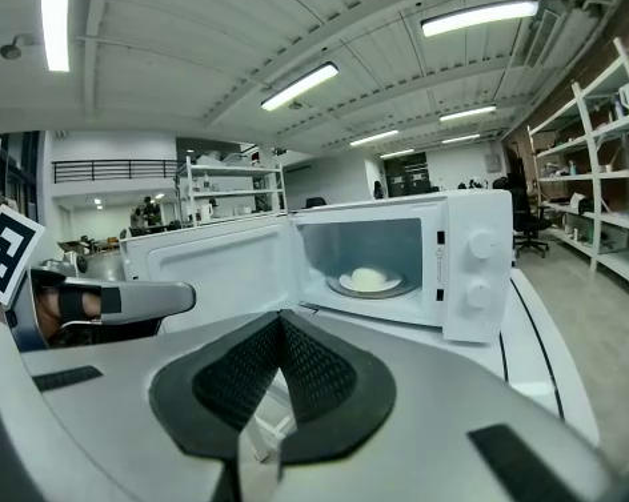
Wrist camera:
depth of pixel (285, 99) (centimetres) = 217
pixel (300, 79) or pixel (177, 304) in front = pixel (177, 304)
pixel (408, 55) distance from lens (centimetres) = 186
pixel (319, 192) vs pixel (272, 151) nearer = pixel (272, 151)
